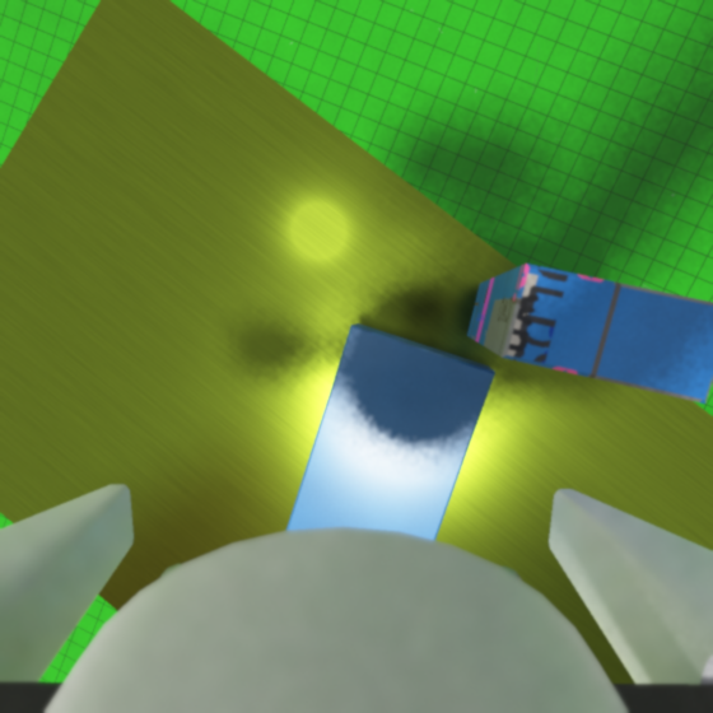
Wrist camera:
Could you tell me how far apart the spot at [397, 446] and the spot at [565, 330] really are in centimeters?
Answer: 9.6
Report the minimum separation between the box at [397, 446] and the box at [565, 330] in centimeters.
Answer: 0.9
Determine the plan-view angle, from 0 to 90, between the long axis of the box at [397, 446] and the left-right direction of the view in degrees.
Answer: 72
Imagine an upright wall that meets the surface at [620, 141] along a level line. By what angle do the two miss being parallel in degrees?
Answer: 90
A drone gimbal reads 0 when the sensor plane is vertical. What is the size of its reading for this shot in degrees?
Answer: 81
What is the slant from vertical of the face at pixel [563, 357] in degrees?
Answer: 90
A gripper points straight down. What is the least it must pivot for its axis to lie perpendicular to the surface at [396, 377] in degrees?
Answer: 0
